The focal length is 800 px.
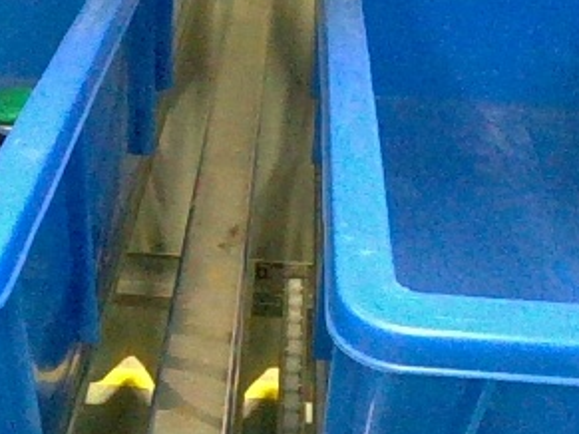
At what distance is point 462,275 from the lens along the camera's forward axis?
0.52m

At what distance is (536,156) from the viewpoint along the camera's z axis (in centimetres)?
63.6

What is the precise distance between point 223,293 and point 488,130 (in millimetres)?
331

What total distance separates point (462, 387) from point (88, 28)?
228 mm

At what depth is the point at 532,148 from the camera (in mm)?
647

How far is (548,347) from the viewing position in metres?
0.21

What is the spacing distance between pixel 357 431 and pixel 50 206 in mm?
134

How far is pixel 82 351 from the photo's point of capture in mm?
385

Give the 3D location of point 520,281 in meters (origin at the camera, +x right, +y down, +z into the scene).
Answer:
(0.144, 0.042, 0.516)

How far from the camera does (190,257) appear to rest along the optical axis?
43.4 centimetres

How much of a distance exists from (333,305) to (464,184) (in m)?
0.40

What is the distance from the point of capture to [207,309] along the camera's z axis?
402mm

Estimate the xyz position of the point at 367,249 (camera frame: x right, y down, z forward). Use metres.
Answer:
(0.022, 0.010, 0.235)

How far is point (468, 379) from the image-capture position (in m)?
0.22

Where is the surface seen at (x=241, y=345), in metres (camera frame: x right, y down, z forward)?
(-0.023, 0.063, 0.386)

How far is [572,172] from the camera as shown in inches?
24.45
